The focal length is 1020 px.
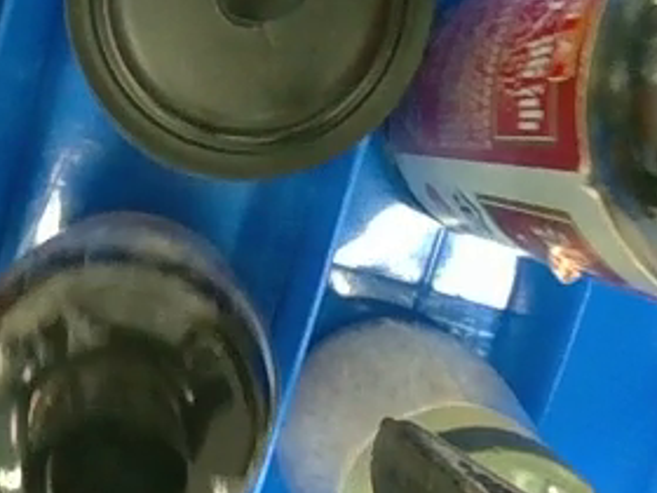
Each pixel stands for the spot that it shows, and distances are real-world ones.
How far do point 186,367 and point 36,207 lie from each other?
4.80 inches

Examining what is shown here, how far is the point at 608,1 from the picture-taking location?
0.13 m

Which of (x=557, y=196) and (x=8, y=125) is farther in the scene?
(x=8, y=125)

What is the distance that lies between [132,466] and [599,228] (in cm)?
7.5

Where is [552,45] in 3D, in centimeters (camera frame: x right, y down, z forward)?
(3.0, -2.7, 14.9)

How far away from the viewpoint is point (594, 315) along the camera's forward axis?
29.3cm

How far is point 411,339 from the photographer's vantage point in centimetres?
26.9

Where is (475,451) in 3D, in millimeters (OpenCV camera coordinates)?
(25, 37, 187)

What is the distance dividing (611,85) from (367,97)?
0.05 meters

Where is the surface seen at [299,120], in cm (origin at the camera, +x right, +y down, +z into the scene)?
(-0.6, -2.1, 17.2)

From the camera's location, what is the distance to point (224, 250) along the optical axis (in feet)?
0.92

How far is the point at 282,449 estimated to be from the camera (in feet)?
0.87

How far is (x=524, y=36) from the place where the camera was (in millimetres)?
164

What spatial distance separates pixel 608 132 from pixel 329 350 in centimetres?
15.4

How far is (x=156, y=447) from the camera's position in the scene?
6.08 inches

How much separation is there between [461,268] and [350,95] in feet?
0.43

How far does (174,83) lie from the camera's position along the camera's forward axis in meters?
0.17

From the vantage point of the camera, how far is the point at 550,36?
0.15 m
